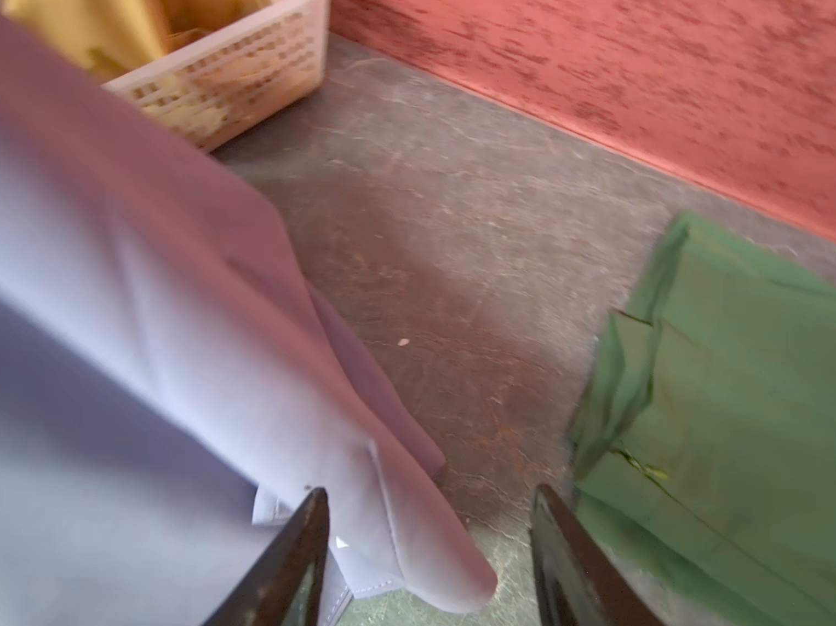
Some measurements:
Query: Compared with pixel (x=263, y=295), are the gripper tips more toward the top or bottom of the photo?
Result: Bottom.
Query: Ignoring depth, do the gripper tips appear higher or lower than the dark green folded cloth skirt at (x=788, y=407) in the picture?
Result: Lower.
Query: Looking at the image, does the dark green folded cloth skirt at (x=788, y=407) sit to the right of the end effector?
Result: Yes.
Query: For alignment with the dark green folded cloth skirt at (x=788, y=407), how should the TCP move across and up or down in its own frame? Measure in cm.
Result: Right: 23.2 cm; down: 7.4 cm.
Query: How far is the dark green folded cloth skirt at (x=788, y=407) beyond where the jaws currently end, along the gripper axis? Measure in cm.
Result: Around 12.3 cm.
